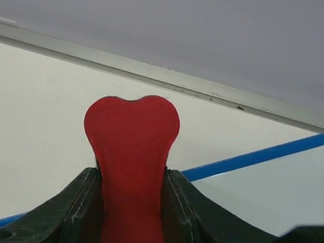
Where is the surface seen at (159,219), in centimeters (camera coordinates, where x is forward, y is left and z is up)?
(14.0, 0.1, -4.3)

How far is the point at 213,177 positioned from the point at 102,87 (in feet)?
0.75

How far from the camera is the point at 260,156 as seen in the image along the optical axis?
17.4 cm

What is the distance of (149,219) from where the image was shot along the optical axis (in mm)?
140

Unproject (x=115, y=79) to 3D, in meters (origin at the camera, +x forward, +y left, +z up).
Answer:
(0.373, 0.054, 0.049)

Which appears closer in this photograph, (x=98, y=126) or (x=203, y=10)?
(x=98, y=126)

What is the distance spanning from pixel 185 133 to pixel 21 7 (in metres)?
0.27

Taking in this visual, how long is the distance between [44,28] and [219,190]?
35.1cm

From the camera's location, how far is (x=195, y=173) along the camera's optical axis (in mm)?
166

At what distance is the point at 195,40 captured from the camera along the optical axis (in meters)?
0.35

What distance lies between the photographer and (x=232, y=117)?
0.35 m

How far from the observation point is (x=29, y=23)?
16.58 inches

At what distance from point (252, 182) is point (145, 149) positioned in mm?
69

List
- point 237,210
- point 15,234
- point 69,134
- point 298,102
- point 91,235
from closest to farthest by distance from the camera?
point 15,234, point 91,235, point 237,210, point 69,134, point 298,102

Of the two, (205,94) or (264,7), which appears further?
(205,94)

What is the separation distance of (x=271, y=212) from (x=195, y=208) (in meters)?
0.10

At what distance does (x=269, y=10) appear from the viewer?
0.29 metres

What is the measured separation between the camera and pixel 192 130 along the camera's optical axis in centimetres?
34.3

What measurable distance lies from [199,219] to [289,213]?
110mm

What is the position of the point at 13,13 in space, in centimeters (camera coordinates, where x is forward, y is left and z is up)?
(41.6, 19.8, 14.5)

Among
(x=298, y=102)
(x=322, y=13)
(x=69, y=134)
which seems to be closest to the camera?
(x=322, y=13)

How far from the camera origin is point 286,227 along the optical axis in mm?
174

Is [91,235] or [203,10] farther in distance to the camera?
[203,10]
